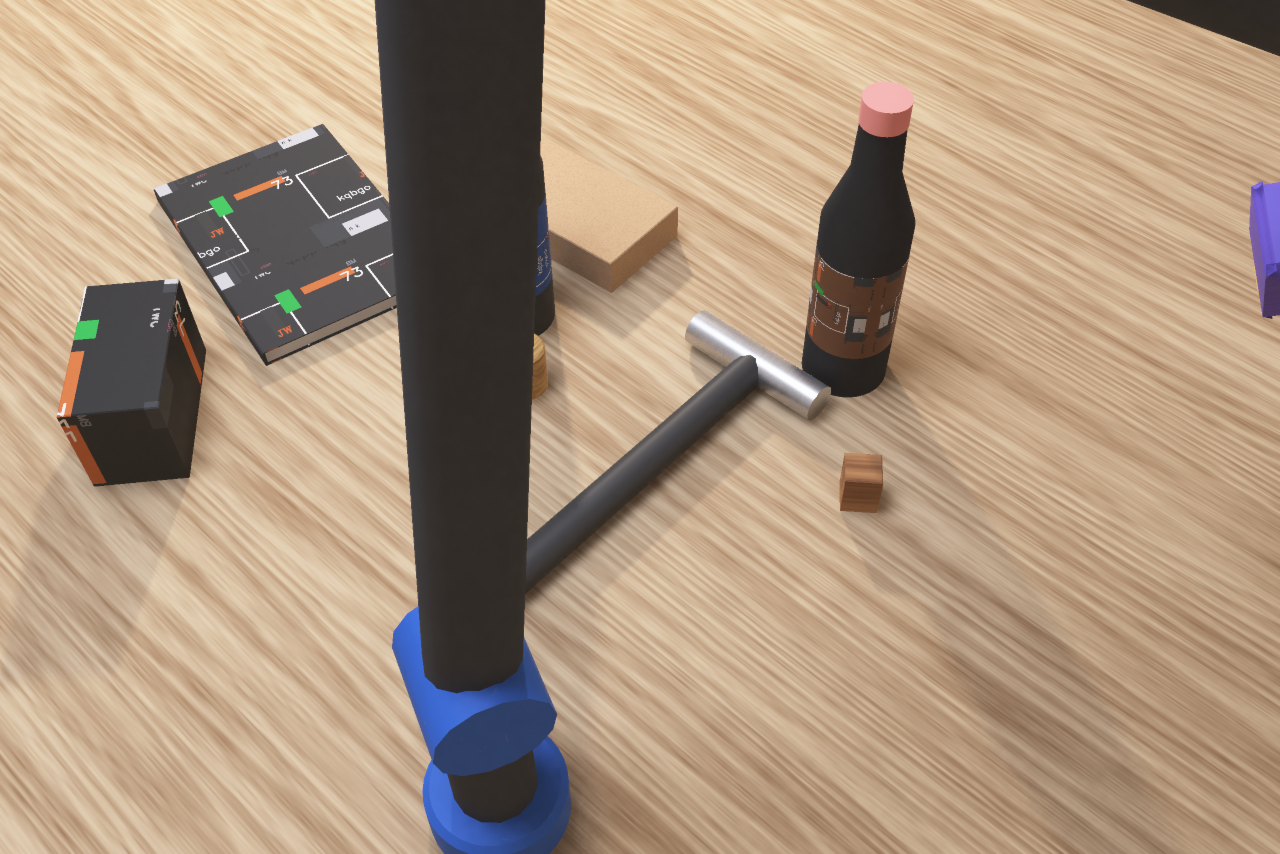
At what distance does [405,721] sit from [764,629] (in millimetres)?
221

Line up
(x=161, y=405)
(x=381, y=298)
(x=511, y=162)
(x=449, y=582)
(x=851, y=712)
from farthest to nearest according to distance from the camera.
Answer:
(x=381, y=298)
(x=161, y=405)
(x=851, y=712)
(x=449, y=582)
(x=511, y=162)

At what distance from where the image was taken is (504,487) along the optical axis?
19.04 inches

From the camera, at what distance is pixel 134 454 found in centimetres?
85.5

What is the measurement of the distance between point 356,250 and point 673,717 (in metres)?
0.451

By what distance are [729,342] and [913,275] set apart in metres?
0.173

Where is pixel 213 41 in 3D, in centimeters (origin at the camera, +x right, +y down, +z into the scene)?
(-38.9, -35.2, 120.1)

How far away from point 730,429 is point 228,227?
0.428 metres

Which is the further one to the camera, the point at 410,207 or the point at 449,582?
the point at 449,582

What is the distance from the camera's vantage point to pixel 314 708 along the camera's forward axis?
771 millimetres

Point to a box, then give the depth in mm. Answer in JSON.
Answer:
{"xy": [601, 219], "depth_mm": 996}

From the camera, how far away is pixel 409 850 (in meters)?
0.716

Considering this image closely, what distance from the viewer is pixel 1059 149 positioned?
1.092m

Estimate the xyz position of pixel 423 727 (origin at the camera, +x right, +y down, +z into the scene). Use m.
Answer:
(-0.098, 0.136, 0.597)

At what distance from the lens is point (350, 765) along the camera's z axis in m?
0.748

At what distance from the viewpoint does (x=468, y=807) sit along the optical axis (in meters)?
0.682

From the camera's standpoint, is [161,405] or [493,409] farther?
[161,405]

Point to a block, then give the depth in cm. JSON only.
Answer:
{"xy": [861, 482], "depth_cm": 83.3}

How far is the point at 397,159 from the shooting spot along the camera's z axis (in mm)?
378
